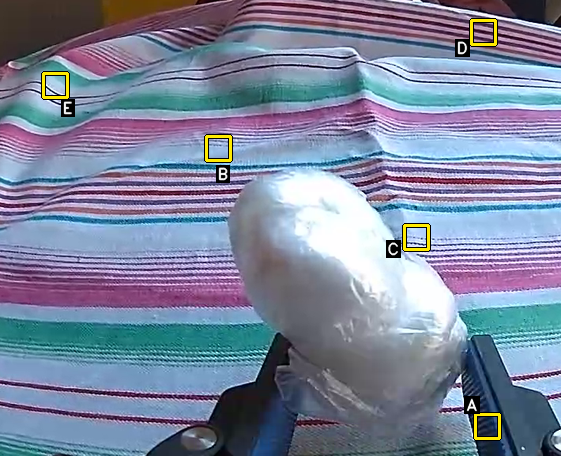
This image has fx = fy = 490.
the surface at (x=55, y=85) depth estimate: 26.5 centimeters
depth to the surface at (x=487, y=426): 8.3 centimeters
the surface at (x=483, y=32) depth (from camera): 27.4 centimeters
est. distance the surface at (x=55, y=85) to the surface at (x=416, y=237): 22.9 centimeters
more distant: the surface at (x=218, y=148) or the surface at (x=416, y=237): The surface at (x=218, y=148)
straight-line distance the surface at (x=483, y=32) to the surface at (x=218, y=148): 19.1 centimeters
